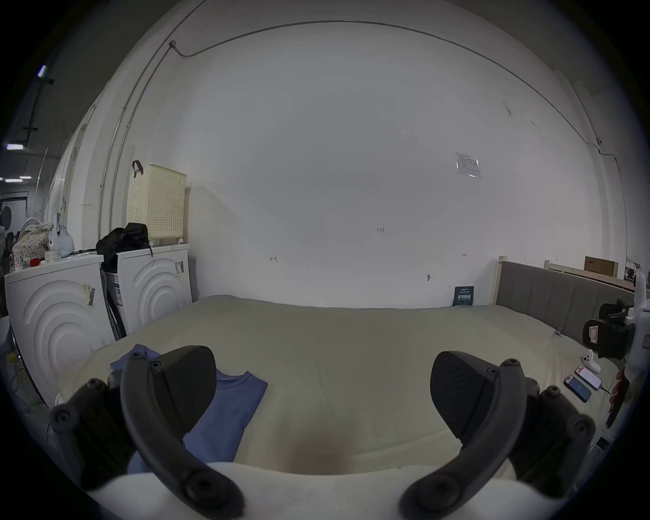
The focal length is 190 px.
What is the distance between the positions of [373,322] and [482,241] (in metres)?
0.972

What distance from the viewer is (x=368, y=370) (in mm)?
512

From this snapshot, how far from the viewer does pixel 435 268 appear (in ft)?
3.550

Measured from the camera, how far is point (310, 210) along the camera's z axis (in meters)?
1.085

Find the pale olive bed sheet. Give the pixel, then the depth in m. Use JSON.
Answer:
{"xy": [351, 344], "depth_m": 0.672}

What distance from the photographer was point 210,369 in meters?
0.076

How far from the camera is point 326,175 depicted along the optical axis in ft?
3.460

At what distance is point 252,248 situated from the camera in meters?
1.134

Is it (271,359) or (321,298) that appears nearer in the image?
(271,359)

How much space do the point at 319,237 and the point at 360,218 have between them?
262 millimetres

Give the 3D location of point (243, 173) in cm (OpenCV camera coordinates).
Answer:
(-52.4, -56.2, 107.9)

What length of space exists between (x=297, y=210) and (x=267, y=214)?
0.188 meters

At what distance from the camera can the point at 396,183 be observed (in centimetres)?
103.8

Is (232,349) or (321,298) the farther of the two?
(321,298)

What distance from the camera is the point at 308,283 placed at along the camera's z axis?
1135 millimetres

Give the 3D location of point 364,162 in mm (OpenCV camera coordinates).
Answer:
(234, -586, 1031)

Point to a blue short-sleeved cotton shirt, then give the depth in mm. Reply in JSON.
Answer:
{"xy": [229, 408], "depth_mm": 322}

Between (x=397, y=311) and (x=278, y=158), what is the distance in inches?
45.23

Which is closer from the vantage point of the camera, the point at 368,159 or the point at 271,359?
the point at 271,359
